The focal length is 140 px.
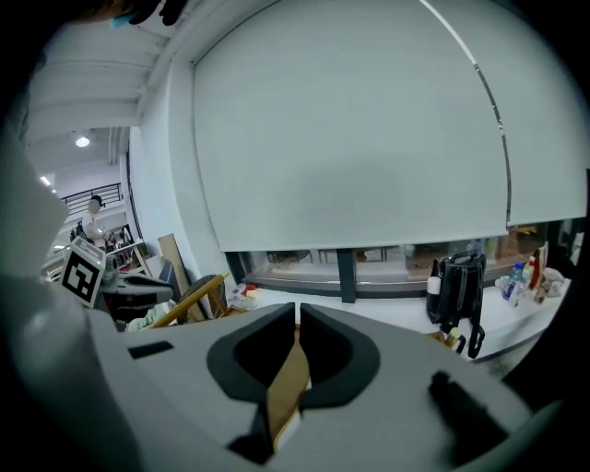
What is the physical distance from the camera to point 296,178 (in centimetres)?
59.8

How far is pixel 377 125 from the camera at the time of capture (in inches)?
15.79

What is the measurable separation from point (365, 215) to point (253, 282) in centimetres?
99.1

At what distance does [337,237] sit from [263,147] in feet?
1.864

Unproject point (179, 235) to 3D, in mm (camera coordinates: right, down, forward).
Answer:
(-906, -3, 876)

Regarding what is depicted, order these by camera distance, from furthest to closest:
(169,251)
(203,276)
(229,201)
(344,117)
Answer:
1. (169,251)
2. (203,276)
3. (229,201)
4. (344,117)

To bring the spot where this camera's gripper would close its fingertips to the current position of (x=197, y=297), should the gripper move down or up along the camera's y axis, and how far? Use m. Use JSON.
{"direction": "down", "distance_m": 0.144}

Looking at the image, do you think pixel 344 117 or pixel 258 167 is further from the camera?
pixel 258 167

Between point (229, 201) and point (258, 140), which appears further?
point (229, 201)

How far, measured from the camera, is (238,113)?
0.601 meters

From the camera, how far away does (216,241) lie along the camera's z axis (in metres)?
0.994

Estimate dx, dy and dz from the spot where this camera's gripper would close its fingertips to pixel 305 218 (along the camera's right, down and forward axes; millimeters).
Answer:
(43, -136, 532)

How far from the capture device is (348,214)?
55.5cm

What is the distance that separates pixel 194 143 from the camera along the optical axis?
2.660 feet

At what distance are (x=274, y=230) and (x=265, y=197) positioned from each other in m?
0.174

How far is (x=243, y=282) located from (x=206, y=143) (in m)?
1.129

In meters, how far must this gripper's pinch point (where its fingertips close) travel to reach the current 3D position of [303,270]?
1.070

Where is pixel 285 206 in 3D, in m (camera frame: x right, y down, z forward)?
(-0.060, -0.141, 0.664)

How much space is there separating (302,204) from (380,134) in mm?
431

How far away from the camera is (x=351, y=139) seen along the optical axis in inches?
18.03

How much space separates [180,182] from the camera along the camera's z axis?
756mm

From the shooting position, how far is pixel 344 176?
516 millimetres

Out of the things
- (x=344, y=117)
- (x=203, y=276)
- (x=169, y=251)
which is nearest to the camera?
(x=344, y=117)

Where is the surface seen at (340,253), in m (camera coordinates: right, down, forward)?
(0.211, 0.085, 0.666)

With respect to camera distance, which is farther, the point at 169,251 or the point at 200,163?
the point at 169,251

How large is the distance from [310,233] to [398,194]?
0.411 metres

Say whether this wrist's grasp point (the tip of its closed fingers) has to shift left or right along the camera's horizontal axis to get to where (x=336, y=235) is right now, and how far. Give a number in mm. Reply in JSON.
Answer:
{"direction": "right", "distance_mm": 177}
